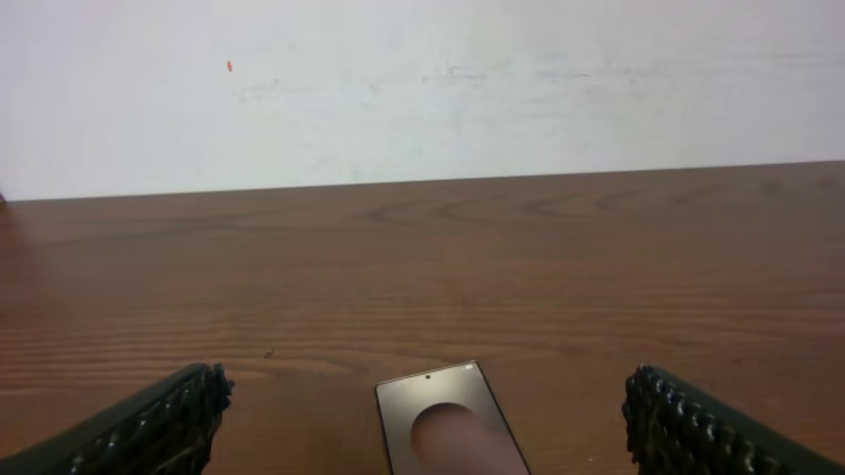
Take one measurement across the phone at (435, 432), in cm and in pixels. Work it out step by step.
Actual span ≈ 7.6 cm
Edge pixels: (386, 445), (503, 416)
Span in the image = √((503 − 386)² + (445 − 416)²) = 121 px
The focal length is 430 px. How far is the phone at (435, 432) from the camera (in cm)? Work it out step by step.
Distance from the camera = focal length × actual span ÷ span in the image = 430 × 7.6 ÷ 121 = 27.0 cm
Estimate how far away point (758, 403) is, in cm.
28.6
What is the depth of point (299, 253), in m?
0.458
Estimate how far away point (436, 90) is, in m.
0.561
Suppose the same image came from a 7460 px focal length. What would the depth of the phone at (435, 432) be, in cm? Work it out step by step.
Distance from the camera = focal length × actual span ÷ span in the image = 7460 × 7.6 ÷ 121 = 468.6 cm
